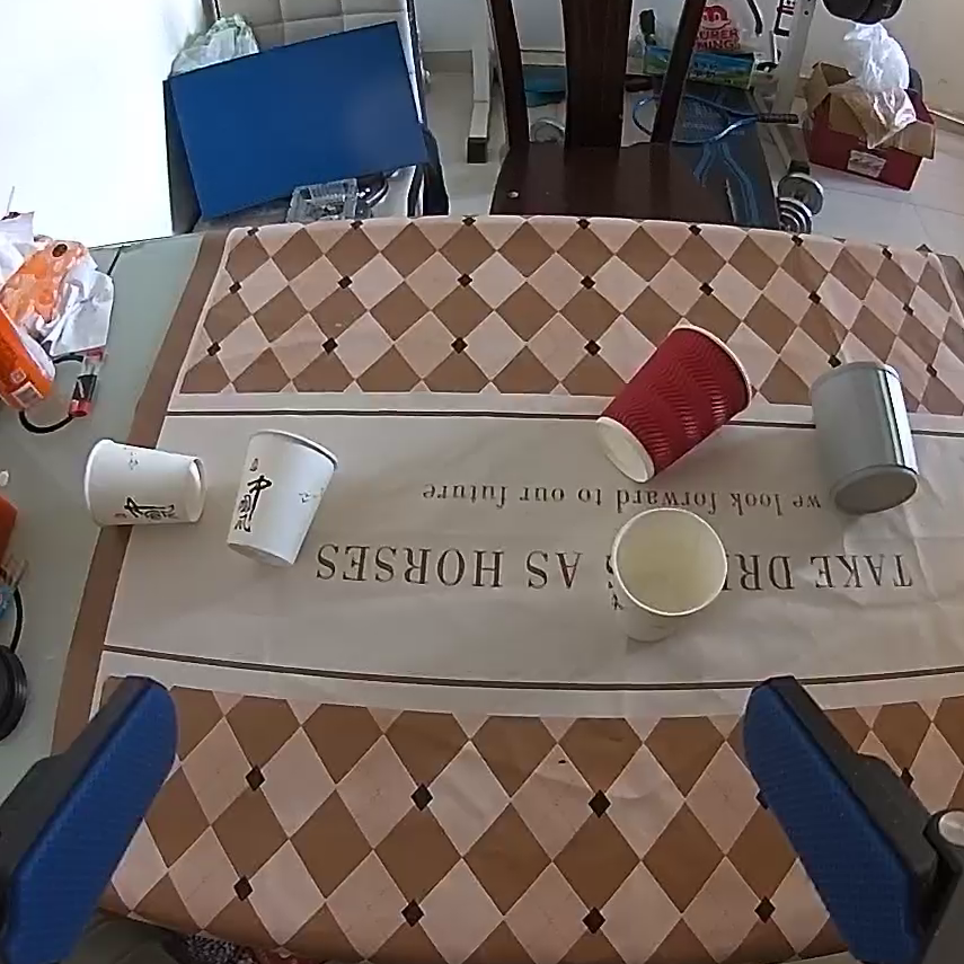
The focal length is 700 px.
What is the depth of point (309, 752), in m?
0.475
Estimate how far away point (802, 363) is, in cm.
61.4
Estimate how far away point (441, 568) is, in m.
0.540
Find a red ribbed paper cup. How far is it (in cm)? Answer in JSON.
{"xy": [691, 383], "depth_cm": 51.8}
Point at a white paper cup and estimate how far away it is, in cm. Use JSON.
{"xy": [284, 480], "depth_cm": 51.7}
